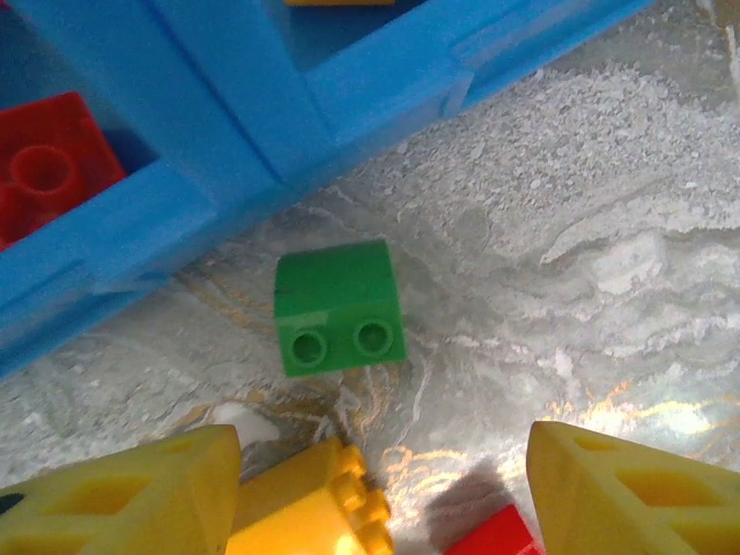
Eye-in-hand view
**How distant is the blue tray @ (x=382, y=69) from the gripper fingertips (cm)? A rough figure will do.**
7 centimetres.

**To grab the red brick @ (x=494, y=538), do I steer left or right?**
Right.

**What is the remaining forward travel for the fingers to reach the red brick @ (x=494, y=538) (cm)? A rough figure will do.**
2 centimetres.

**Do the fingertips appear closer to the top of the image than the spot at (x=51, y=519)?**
Yes.

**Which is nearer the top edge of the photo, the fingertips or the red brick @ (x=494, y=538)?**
The fingertips.

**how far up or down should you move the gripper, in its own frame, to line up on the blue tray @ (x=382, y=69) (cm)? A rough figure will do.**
Up: 7 centimetres.

